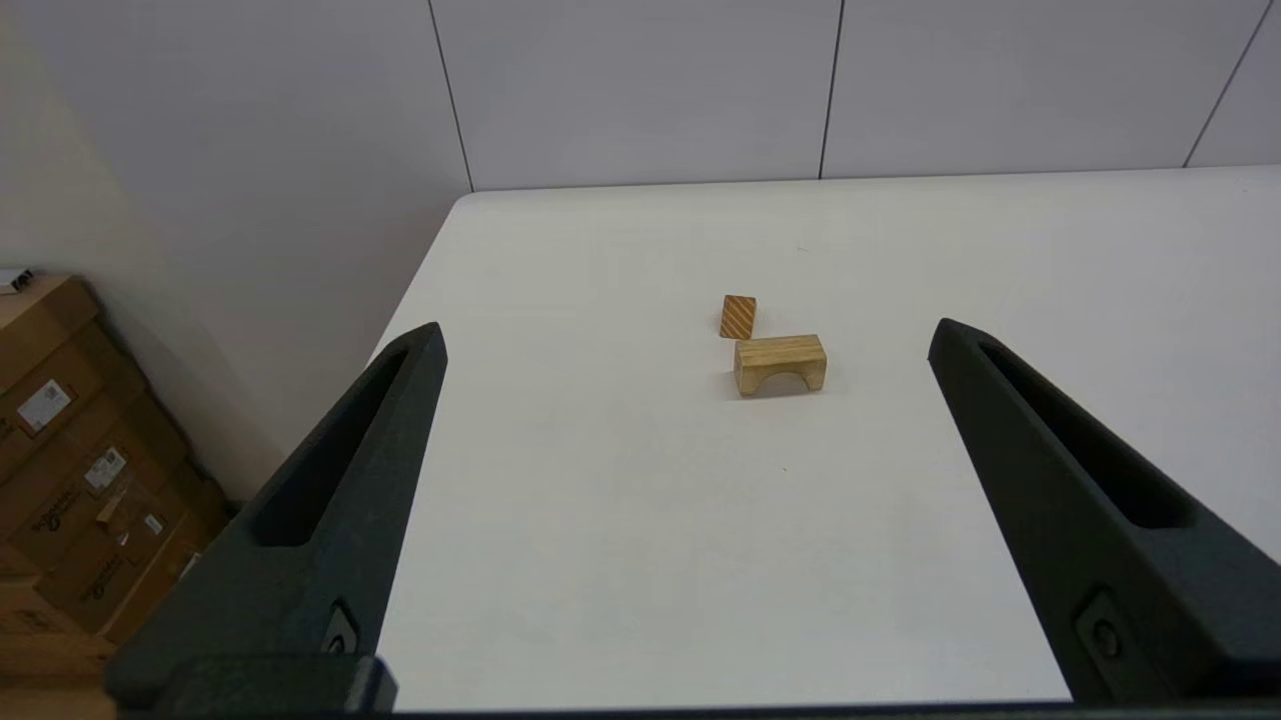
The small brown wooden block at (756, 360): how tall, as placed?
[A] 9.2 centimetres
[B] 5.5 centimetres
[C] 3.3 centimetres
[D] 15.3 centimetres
[C] 3.3 centimetres

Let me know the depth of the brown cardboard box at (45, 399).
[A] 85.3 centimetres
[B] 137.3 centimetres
[A] 85.3 centimetres

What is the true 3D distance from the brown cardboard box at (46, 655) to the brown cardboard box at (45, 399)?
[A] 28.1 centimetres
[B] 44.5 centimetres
[B] 44.5 centimetres

